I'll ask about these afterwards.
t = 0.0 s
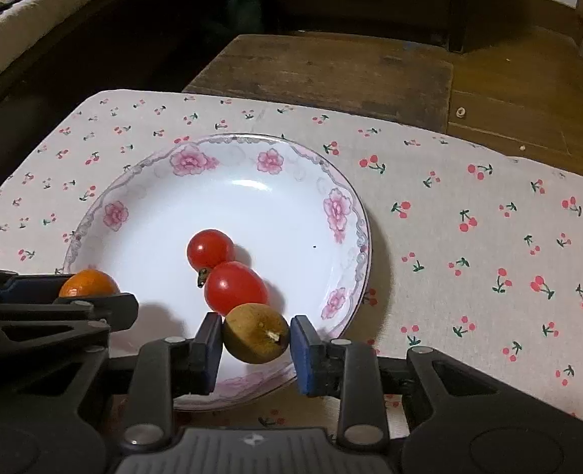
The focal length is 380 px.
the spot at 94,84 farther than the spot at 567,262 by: 24.8 cm
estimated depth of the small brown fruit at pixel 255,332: 13.8 cm
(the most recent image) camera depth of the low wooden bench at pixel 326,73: 37.1 cm
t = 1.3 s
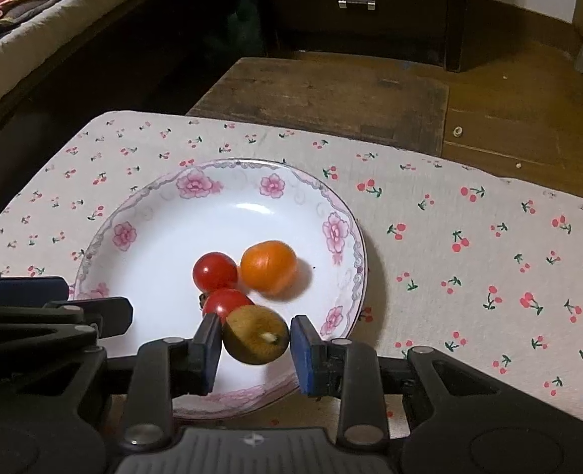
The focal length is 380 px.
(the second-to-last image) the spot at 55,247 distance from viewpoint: 25.7 cm
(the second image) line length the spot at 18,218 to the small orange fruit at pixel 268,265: 27.6 cm
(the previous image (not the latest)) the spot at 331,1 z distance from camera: 82.4 cm
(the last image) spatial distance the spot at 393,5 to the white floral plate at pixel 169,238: 84.1 cm
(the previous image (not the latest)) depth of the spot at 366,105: 33.2 cm
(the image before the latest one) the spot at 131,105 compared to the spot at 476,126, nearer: the spot at 131,105
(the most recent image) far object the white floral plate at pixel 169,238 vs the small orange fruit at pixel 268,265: the white floral plate
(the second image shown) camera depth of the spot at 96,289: 22.6 cm
